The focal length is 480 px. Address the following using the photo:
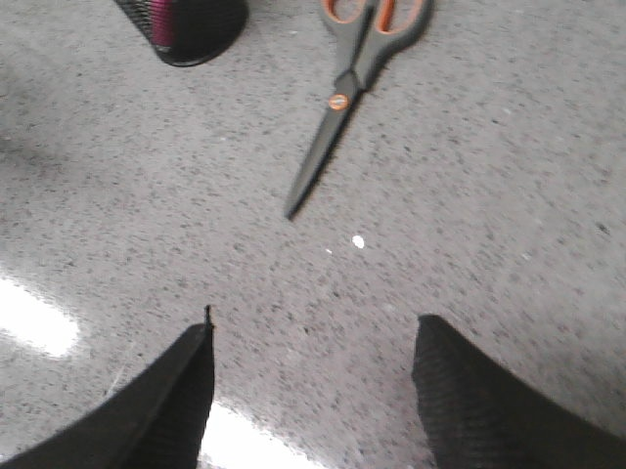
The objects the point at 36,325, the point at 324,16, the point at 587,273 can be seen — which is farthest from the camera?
the point at 324,16

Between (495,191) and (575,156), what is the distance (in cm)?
4.3

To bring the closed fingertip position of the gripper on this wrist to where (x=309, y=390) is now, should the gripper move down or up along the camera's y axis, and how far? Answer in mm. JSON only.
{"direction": "down", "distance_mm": 50}

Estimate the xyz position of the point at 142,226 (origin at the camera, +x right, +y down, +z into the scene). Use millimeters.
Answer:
(-114, 1, 313)

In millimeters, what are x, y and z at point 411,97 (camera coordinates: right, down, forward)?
(58, -78, 295)

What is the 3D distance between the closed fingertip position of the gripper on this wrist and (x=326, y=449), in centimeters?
12.9

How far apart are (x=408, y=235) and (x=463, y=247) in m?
0.029

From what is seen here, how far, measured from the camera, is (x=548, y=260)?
23.1 cm

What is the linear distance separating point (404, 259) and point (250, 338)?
92 millimetres

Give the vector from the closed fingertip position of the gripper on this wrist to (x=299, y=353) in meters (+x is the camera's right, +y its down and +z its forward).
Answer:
(-0.009, 0.035, 0.130)

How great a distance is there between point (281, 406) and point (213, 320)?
6.2cm

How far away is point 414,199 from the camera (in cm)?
26.4

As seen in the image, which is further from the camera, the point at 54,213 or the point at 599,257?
the point at 54,213

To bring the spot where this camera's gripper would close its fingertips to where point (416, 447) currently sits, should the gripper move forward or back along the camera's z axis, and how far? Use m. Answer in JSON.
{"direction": "forward", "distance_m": 0.096}

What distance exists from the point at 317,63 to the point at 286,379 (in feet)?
0.686

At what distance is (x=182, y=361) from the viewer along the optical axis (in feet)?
0.304

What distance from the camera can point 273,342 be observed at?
0.830 ft

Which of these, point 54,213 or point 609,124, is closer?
point 609,124

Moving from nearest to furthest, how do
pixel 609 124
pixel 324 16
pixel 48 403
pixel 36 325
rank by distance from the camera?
pixel 609 124, pixel 48 403, pixel 36 325, pixel 324 16

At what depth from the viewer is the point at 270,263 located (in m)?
0.274

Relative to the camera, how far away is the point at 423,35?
0.313m

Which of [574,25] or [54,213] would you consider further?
[54,213]

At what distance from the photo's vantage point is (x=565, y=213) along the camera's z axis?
0.779 ft

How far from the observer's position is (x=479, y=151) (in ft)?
0.871

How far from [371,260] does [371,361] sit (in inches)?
2.06

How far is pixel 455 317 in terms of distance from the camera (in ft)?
0.761

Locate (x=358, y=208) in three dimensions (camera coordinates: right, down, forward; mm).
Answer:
(24, -9, 272)
